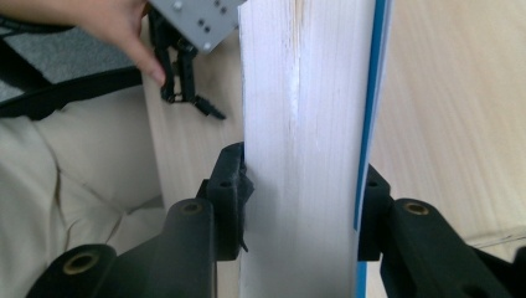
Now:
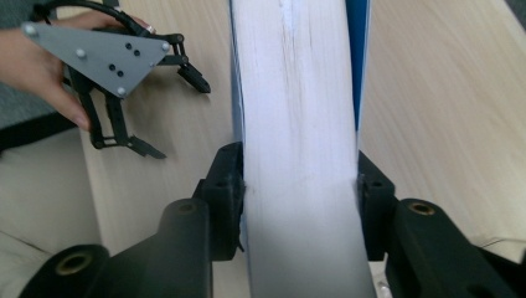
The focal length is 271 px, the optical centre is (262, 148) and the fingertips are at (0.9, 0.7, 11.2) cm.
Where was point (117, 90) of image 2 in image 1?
[203, 45]
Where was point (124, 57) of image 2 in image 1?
[212, 14]
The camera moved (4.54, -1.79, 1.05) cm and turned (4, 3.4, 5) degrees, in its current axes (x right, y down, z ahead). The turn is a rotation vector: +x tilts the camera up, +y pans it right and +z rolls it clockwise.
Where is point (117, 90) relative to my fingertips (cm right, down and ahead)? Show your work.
Match in image 1: (203, 45)
Lens distortion: small
Without the rotation = (203, 45) rotated by (-4, -3.4, -5) degrees = (180, 71)
Parallax in x = 180 - 117 = 63 px
Pixels from centre = 180 - 262 = -82 px
Depth = (focal length · move right - pixels from centre · move ahead) / parallax = (271 · 4.54 - (-82) · 1.05) / 63 = (1230.34 - (-86.1)) / 63 = 1316.44 / 63 = 20.9 cm
Right of the camera ≈ -11.3 cm
Down from the camera ≈ -4.6 cm
Offset = (right, down, depth) - fingertips = (-11.3, -4.6, 20.9) - (0.9, 0.7, 11.2) = (-12.2, -5.3, 9.7) cm
Between the fingers? no
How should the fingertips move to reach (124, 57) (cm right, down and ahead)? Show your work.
Match in image 1: (212, 14)
Lens distortion: small
Without the rotation = (212, 14) rotated by (-4, -3.4, -5) degrees = (186, 41)
Parallax in x = 186 - 124 = 62 px
Pixels from centre = 186 - 262 = -76 px
Depth = (focal length · move right - pixels from centre · move ahead) / parallax = (271 · 4.54 - (-76) · 1.05) / 62 = (1230.34 - (-79.8)) / 62 = 1310.14 / 62 = 21.1 cm
Right of the camera ≈ -10.9 cm
Down from the camera ≈ -7.1 cm
Offset = (right, down, depth) - fingertips = (-10.9, -7.1, 21.1) - (0.9, 0.7, 11.2) = (-11.8, -7.8, 9.9) cm
Between the fingers? no
